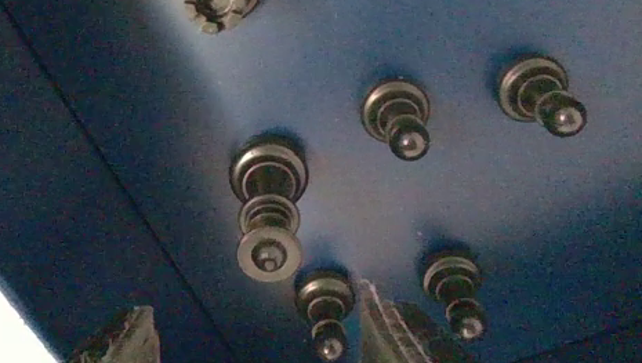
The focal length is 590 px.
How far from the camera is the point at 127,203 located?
0.145 m

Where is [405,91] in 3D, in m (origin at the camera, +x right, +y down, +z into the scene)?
(0.018, -0.020, 0.133)

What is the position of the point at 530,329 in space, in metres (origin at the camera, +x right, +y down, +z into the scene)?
(0.057, 0.040, 0.175)

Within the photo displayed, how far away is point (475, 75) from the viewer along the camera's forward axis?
139mm

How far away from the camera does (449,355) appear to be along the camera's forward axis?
3.03 inches

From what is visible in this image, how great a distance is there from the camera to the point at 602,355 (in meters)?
0.171

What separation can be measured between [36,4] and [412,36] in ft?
0.276

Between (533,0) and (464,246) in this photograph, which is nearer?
(533,0)

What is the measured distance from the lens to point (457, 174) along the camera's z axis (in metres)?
0.151

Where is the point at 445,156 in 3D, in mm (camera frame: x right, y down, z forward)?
(30, -6, 148)

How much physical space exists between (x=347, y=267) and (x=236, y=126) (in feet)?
0.163

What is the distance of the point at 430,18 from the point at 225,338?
10.4 cm

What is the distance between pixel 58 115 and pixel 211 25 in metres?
0.050

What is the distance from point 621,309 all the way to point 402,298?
0.197ft

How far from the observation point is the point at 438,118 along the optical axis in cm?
14.3

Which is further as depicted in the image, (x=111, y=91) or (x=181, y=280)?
(x=181, y=280)

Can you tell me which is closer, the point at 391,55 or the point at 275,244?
the point at 275,244

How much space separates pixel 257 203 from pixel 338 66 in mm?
37

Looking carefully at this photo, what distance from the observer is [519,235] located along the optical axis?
6.32 inches

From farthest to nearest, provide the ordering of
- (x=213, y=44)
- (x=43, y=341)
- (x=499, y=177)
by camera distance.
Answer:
(x=499, y=177)
(x=213, y=44)
(x=43, y=341)

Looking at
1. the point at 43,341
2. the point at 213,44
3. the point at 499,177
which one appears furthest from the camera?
the point at 499,177

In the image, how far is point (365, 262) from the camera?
0.162 m

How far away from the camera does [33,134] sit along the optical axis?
11.5 cm
